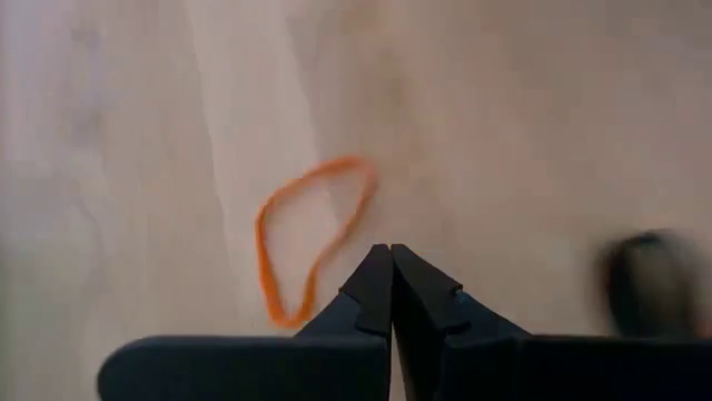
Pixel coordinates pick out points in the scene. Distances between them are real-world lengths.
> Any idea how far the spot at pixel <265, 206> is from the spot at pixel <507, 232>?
Approx. 10.0 centimeters
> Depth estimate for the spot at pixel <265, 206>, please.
Approx. 15.1 centimeters
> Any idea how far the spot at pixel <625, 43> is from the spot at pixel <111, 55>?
Approx. 24.5 centimeters
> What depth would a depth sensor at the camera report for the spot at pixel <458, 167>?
Approx. 15.3 centimeters
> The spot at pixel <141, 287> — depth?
Approx. 14.3 centimeters
